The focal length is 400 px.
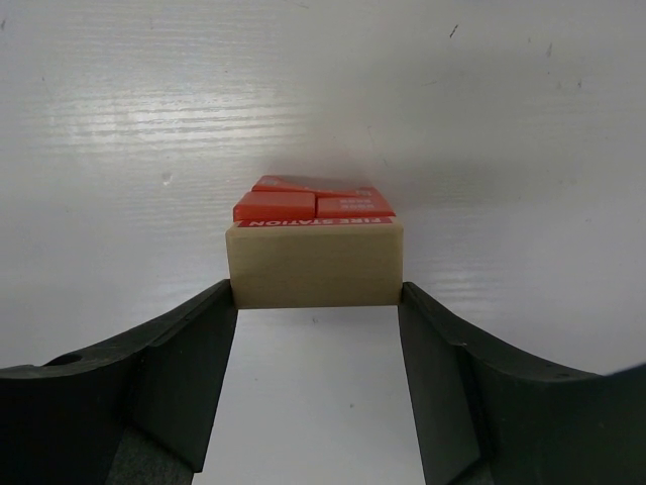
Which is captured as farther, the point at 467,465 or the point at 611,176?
the point at 611,176

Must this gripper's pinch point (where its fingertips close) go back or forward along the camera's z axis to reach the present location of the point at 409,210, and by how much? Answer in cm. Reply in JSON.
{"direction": "forward", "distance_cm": 5.6}

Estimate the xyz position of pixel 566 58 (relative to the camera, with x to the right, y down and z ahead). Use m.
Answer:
(0.111, -0.086, 0.185)

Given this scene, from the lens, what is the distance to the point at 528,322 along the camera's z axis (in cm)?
22.7

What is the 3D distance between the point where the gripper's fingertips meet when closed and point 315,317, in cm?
7.8

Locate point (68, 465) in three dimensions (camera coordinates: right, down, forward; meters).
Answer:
(-0.041, 0.035, 0.061)

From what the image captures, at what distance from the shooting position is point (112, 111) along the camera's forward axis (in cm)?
18.8

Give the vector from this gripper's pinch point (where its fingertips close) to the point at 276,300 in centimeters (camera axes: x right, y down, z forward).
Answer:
(-1.4, 0.2, -1.0)

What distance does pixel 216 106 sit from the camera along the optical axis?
0.188 metres

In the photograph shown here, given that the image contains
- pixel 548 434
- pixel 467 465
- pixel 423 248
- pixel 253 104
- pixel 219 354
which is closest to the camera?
pixel 548 434

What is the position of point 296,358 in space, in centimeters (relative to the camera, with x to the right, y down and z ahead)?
(-2.1, 6.9, 23.0)

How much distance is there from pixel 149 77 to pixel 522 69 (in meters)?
0.176

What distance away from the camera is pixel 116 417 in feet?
0.224

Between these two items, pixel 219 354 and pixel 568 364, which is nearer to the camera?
pixel 219 354

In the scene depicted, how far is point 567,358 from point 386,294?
16.4 cm

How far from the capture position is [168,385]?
0.292 ft

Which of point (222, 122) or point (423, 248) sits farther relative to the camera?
point (423, 248)

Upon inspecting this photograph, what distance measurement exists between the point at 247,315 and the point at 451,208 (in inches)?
4.92

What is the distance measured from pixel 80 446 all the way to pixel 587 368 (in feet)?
0.872

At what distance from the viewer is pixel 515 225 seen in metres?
0.209

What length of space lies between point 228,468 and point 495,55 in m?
0.282

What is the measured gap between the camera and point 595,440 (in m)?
0.043

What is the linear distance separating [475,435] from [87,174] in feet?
0.677

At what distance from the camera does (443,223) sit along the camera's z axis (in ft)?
0.682

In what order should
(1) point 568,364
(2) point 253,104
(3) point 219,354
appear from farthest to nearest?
(1) point 568,364 → (2) point 253,104 → (3) point 219,354

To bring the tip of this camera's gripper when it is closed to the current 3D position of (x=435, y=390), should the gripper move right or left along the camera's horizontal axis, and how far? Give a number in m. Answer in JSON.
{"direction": "right", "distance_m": 0.031}

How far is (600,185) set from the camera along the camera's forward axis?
0.204 m
